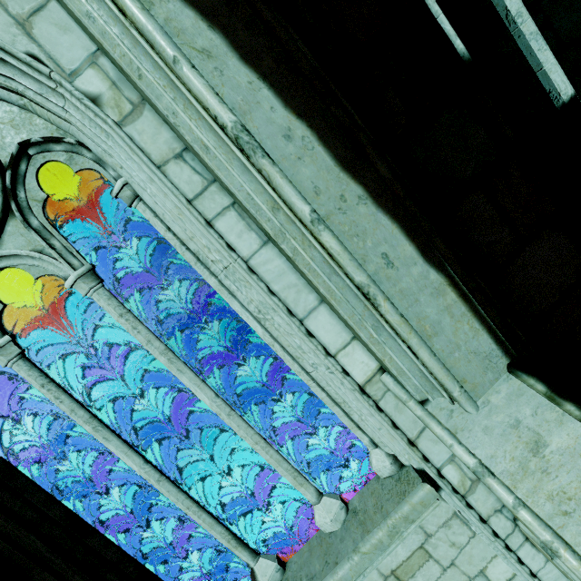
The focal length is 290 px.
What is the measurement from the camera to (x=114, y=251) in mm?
6496

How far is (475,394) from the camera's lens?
6.35 ft

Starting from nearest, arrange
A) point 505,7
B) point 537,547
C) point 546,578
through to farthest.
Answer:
point 505,7 → point 537,547 → point 546,578

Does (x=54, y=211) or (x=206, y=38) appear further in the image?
(x=54, y=211)

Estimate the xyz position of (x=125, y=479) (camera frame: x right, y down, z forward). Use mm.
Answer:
(-1672, 1920, 2947)

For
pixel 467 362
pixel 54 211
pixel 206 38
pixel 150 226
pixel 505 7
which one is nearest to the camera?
pixel 206 38

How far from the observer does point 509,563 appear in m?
2.86

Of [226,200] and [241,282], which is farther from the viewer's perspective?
[241,282]

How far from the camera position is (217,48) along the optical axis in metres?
1.51

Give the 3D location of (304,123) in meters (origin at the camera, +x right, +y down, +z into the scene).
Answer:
(0.08, -0.92, 1.61)

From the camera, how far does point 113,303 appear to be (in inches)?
91.7

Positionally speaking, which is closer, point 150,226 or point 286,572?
point 286,572

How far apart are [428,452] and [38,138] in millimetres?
3883

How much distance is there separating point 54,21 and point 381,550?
440 centimetres

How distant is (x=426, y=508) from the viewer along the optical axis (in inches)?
94.3

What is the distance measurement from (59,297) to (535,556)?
21.5 feet

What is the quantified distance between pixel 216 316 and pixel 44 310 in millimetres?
7150

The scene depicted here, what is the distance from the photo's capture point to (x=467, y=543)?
2.77 m

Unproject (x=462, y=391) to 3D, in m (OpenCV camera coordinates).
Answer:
(1.11, 0.65, 1.88)

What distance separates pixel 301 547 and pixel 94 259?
6.64 m

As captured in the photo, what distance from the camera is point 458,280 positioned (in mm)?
1837

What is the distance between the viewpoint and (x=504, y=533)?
2633 mm

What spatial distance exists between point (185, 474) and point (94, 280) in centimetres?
216
